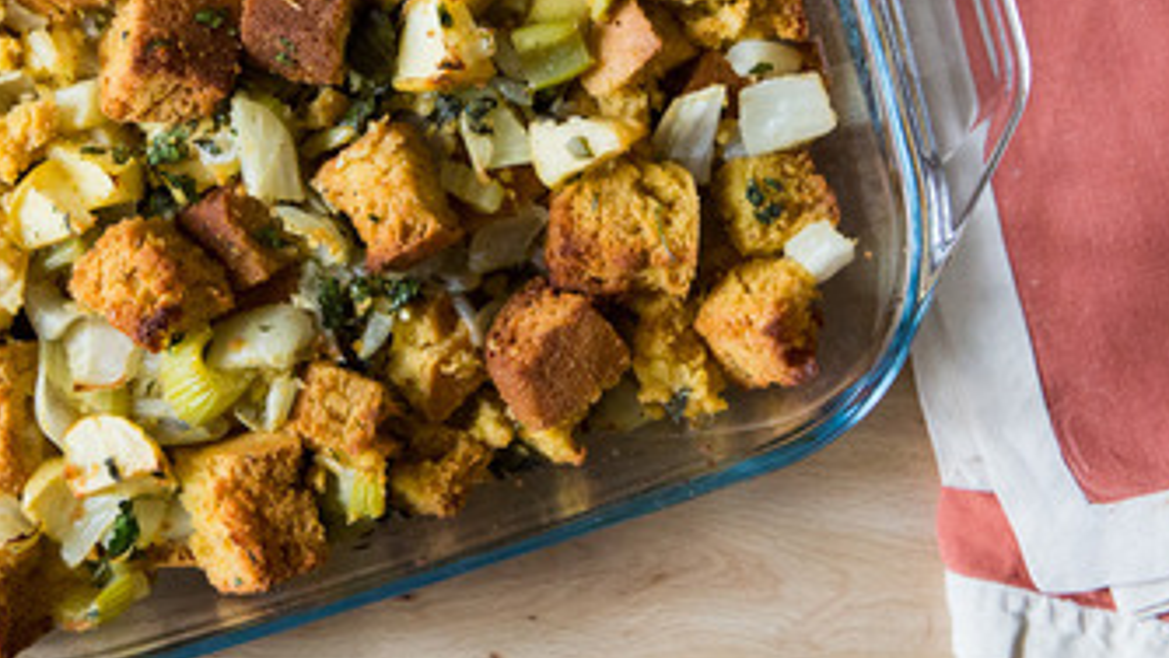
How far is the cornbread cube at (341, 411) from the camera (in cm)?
80.2
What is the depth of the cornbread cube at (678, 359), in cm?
81.6
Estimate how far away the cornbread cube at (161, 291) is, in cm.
79.0
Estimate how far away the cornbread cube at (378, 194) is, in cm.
79.1
